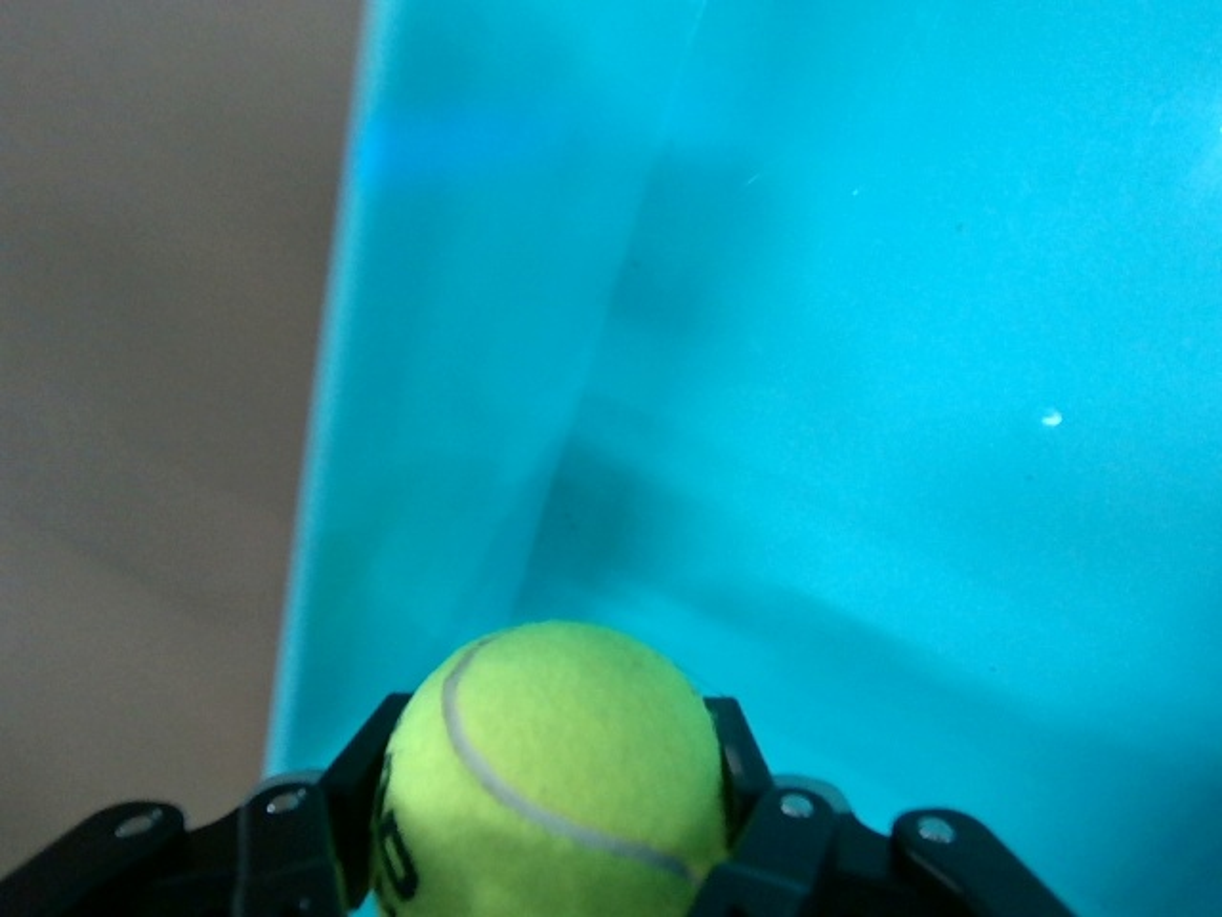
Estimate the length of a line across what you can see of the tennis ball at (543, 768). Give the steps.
True span ~ 5.4 cm
Edge pixels: (384, 768), (720, 768)
Span in the image = 720 - 384 = 336 px
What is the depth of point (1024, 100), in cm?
16.6
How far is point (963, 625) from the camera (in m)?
0.211
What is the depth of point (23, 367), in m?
0.287
